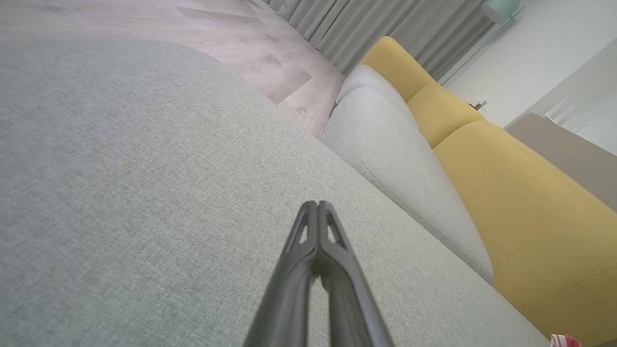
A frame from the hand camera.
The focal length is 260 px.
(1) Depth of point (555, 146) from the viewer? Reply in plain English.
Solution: The z-distance from the camera to point (555, 146) is 126 cm.
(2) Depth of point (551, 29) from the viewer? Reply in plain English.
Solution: The z-distance from the camera to point (551, 29) is 198 cm.
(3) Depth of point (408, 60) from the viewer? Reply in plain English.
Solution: The z-distance from the camera to point (408, 60) is 260 cm.
